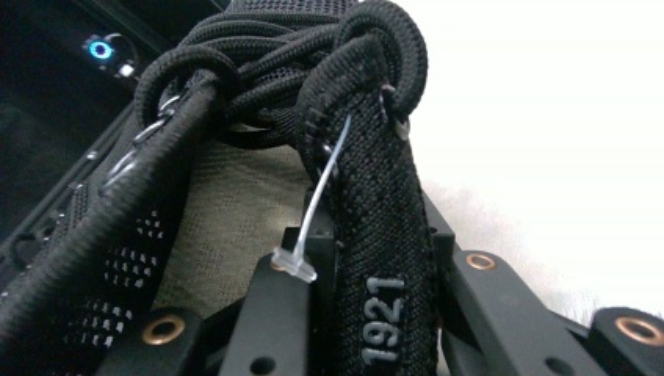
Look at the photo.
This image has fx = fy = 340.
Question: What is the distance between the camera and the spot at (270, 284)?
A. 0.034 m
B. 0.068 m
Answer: B.

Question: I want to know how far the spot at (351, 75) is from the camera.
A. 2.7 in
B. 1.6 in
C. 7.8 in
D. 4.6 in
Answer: A.

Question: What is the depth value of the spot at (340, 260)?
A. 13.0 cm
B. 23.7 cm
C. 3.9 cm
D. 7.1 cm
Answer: D.

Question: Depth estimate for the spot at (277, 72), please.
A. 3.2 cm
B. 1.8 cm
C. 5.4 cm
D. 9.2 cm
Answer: D.

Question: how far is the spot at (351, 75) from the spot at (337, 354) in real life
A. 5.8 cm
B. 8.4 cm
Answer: A.

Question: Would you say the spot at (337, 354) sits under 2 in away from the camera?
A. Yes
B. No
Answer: B.

